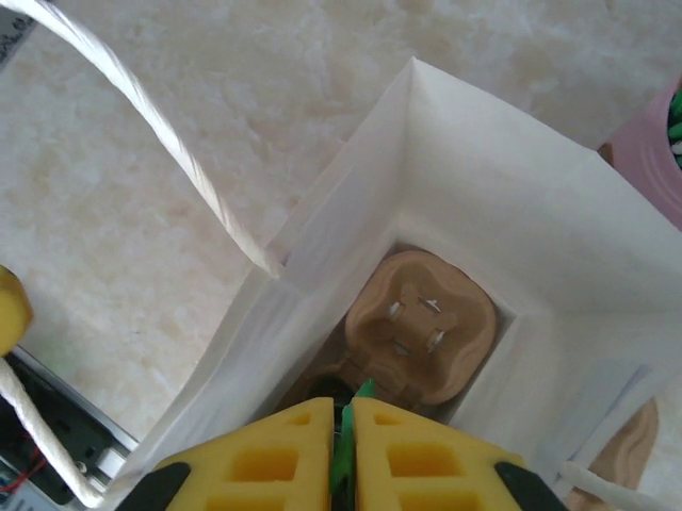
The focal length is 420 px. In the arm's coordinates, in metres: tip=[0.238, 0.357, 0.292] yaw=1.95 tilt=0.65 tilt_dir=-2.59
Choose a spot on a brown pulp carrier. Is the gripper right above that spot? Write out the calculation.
Brown pulp carrier: pixel (421, 314)
Spot straight below the gripper: (381, 359)
Error right in the picture ≈ 0.033 m
Error up in the picture ≈ 0.036 m
Picture right, in the arm's axes = (cos(yaw), sin(yaw)) = (cos(1.95), sin(1.95)) = (-0.370, 0.929)
Picture up, in the arm's axes = (-sin(yaw), cos(yaw)) = (-0.929, -0.370)
Move = error right · picture right + error up · picture up = 0.033 · (-0.370, 0.929) + 0.036 · (-0.929, -0.370) = (-0.046, 0.017) m
New position = tip + move = (0.238, 0.357) + (-0.046, 0.017) = (0.192, 0.374) m
Distance to move = √((-0.046)² + 0.017²) = 0.049 m
Lined up (within 0.02 m)? 0.049 ≥ 0.02, so no
